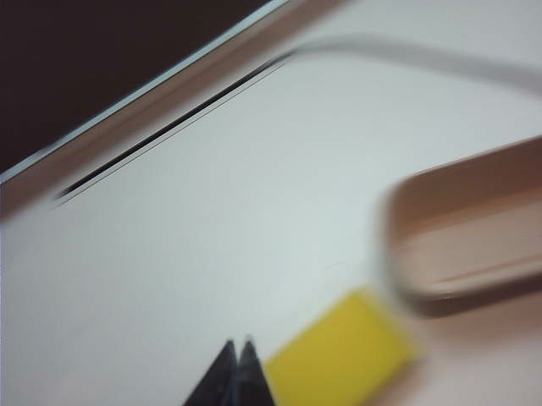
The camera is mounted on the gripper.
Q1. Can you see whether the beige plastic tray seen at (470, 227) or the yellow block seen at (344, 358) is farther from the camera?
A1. the beige plastic tray

